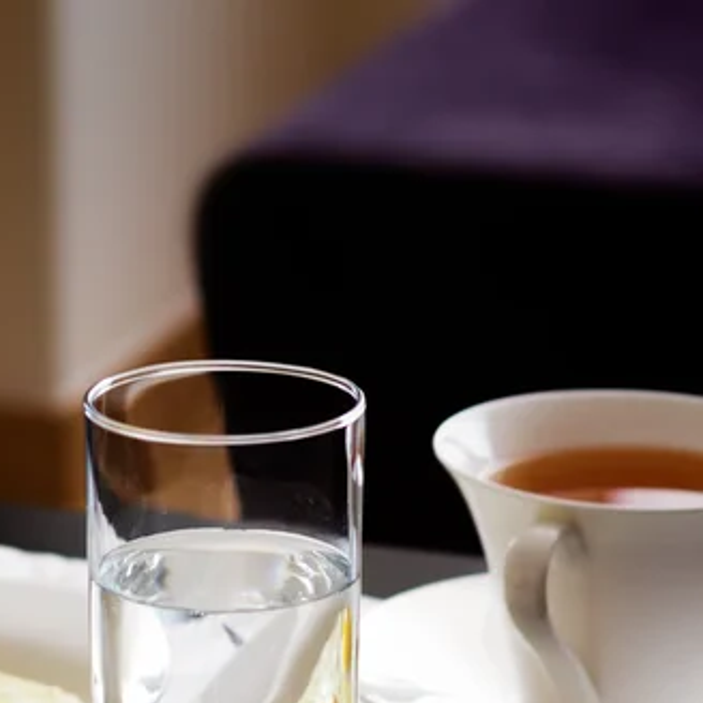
Q: Is the cup handle at (539, 618) nearer to the camera than the spot at pixel (200, 665), or the other way round?
[1] the spot at pixel (200, 665)
[2] the cup handle at (539, 618)
A: [1] the spot at pixel (200, 665)
Q: More than 200 cm between the camera and the glass rim at (213, 369)?
[1] Yes
[2] No
A: [2] No
Q: Which one is more distant from the lens: the spot at pixel (695, 656) or the spot at pixel (283, 558)?
[1] the spot at pixel (283, 558)
[2] the spot at pixel (695, 656)
A: [2] the spot at pixel (695, 656)
Q: Say the depth of the spot at pixel (498, 506).
[1] 278.4 cm
[2] 155.5 cm
[3] 498.3 cm
[4] 86.9 cm
A: [4] 86.9 cm
